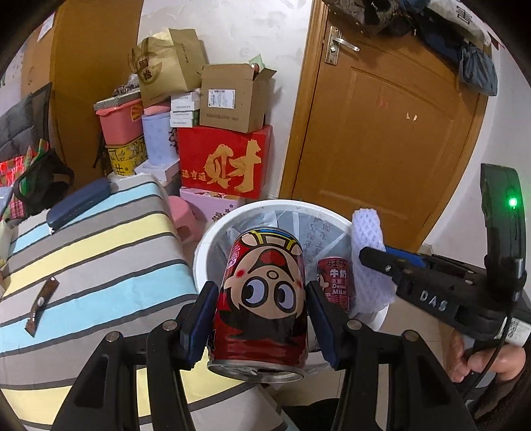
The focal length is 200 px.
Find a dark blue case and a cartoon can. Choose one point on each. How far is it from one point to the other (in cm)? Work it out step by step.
Dark blue case: at (95, 192), depth ≈ 26.4 cm
Cartoon can: at (257, 341), depth ≈ 7.6 cm
Gap across the image ≈ 31.6 cm
Depth gap = 26.4 − 7.6 = 18.8 cm
Total distance = √(gap across the image² + depth gap²) = √(31.6² + 18.8²) = 36.8 cm
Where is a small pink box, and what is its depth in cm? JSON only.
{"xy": [209, 205], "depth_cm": 93.9}
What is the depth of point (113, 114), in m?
0.603
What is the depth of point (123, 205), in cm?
27.7
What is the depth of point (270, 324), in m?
0.081
